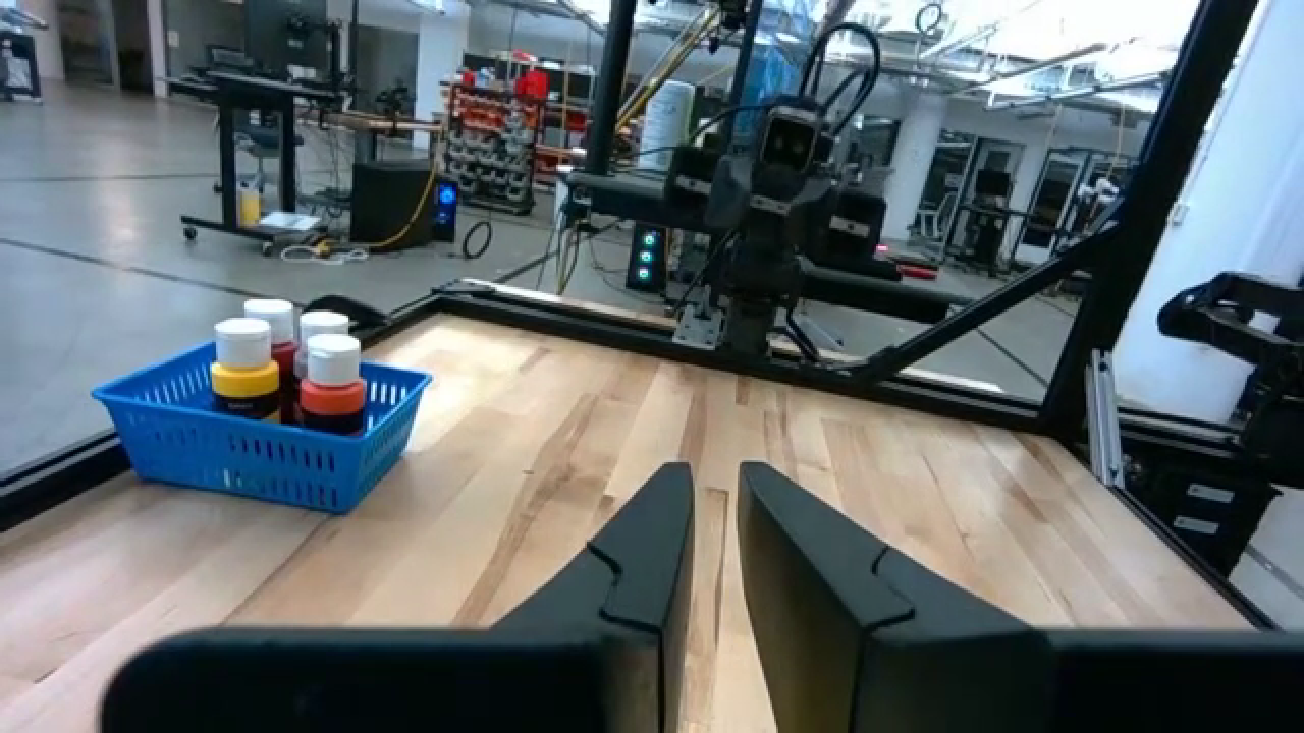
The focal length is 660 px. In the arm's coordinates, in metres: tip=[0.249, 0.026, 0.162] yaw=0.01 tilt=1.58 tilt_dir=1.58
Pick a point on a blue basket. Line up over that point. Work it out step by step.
Blue basket: pixel (200, 448)
Going straight down, the gripper lands: below the picture
Gap right in the picture: about -0.244 m
Gap up in the picture: about 0.231 m
Picture right, in the arm's axes = (cos(yaw), sin(yaw)) = (cos(0.01), sin(0.01)) = (1.000, 0.010)
Picture up, in the arm's axes = (-sin(yaw), cos(yaw)) = (-0.010, 1.000)
Move = gap right * picture right + gap up * picture up = -0.244 * (1.000, 0.010) + 0.231 * (-0.010, 1.000) = (-0.246, 0.229) m
Goal = tip + move = (0.249, 0.026) + (-0.246, 0.229) = (0.003, 0.255) m
Distance to move = sqrt((-0.246)^2 + 0.229^2) = 0.336 m
Lined up already (within 0.02 m)? 0.336 >= 0.02, so no
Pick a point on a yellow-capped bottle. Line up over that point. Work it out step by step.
Yellow-capped bottle: pixel (247, 373)
Going straight down, the gripper lands: below the picture
Gap right in the picture: about -0.225 m
Gap up in the picture: about 0.247 m
Picture right, in the arm's axes = (cos(yaw), sin(yaw)) = (cos(0.01), sin(0.01)) = (1.000, 0.010)
Picture up, in the arm's axes = (-sin(yaw), cos(yaw)) = (-0.010, 1.000)
Move = gap right * picture right + gap up * picture up = -0.225 * (1.000, 0.010) + 0.247 * (-0.010, 1.000) = (-0.227, 0.245) m
Goal = tip + move = (0.249, 0.026) + (-0.227, 0.245) = (0.022, 0.271) m
Distance to move = sqrt((-0.227)^2 + 0.245^2) = 0.334 m
Lined up already (within 0.02 m)? 0.334 >= 0.02, so no
